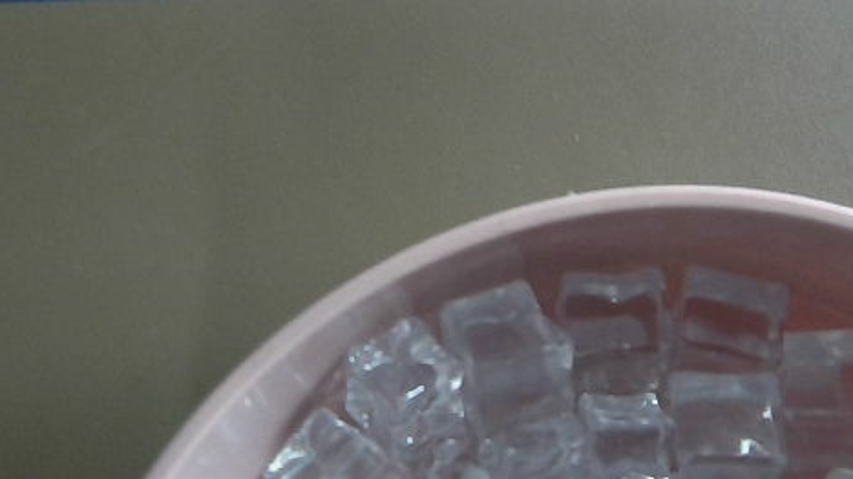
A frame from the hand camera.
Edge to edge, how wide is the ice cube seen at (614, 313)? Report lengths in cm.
~2.2 cm
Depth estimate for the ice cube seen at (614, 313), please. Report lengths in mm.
~188 mm
